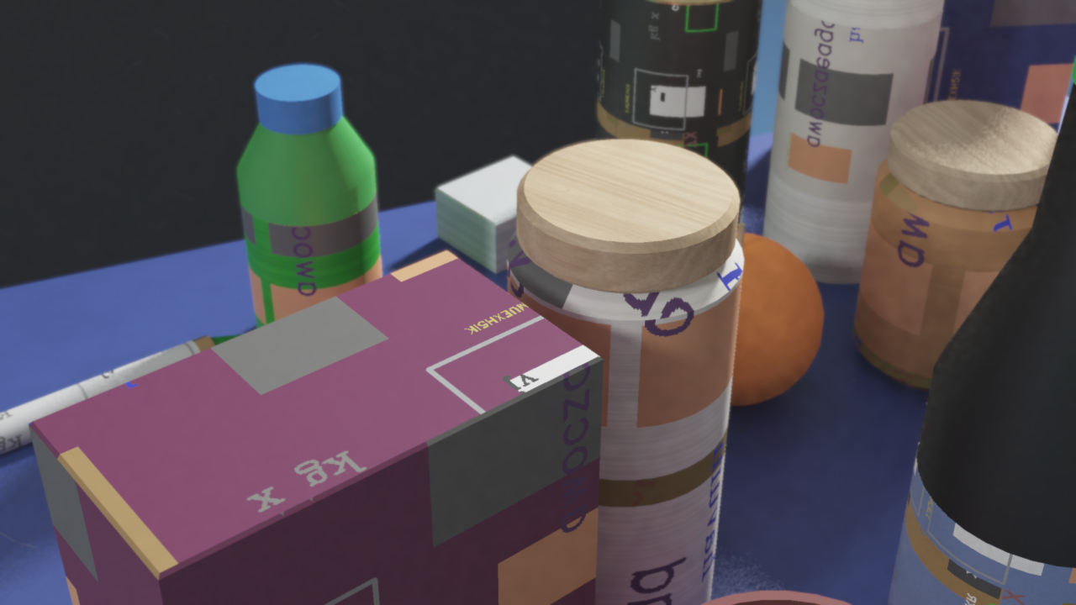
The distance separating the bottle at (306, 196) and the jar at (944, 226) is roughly 22.4 cm.
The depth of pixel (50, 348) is 57.1 cm.
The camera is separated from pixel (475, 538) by 31.8 cm.
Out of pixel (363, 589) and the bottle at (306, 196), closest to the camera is pixel (363, 589).
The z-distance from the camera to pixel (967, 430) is 30.9 cm.
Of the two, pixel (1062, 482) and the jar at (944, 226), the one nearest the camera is pixel (1062, 482).
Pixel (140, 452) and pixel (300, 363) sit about 4.1 cm from each other.
